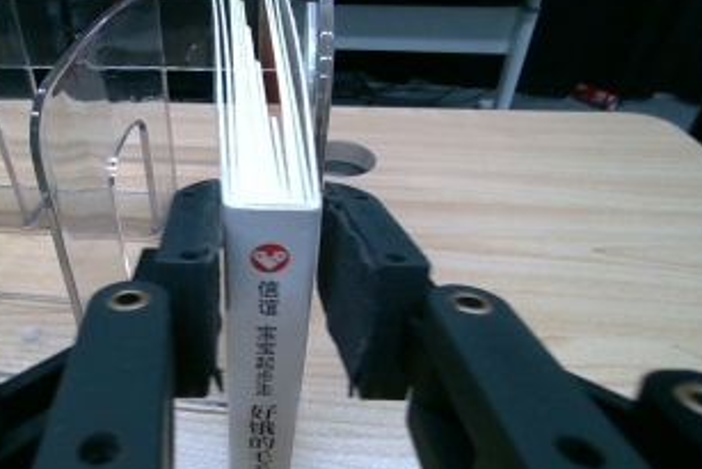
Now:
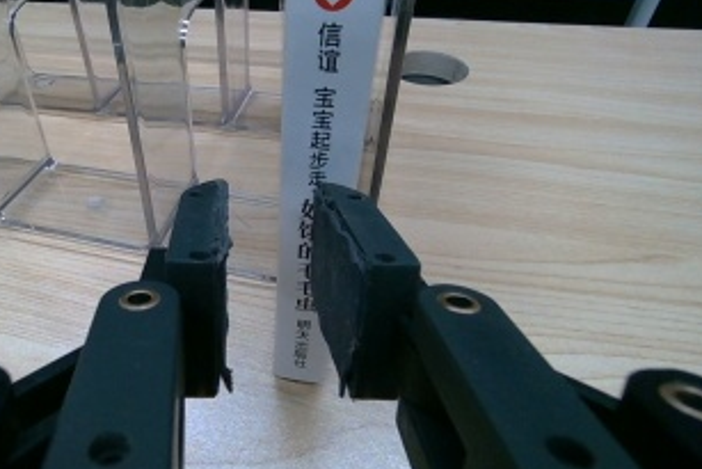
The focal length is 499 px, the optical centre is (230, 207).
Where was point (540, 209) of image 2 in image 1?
hidden
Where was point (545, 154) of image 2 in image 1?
[449, 242]
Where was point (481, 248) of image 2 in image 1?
hidden
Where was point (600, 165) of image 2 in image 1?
[495, 250]
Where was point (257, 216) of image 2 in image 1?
hidden
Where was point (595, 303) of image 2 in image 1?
hidden
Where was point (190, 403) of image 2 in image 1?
out of view
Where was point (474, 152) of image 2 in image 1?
hidden
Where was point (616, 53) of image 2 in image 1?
[495, 136]
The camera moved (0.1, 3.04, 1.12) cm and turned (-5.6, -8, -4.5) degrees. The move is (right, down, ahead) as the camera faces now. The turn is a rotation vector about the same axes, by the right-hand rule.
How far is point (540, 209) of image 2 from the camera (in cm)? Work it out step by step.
In image 1: hidden, so can't triangulate
Estimated depth ~ 21.5 cm
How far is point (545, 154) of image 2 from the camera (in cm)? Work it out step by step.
In image 1: (449, 242)
Lens distortion: small
With the camera's turn undone = (449, 242) rotated by (5.6, 8, 4.5) degrees = (535, 215)
Shift in y = 215 - 154 = 61 px
Pixels from centre = 215 - 207 = 8 px
Depth = (focal length * move down - pixels from centre * move ahead) / shift = (499 * 3.04 - 8 * 1.12) / 61 = (1516.96 - 8.96) / 61 = 1508 / 61 = 24.7 cm
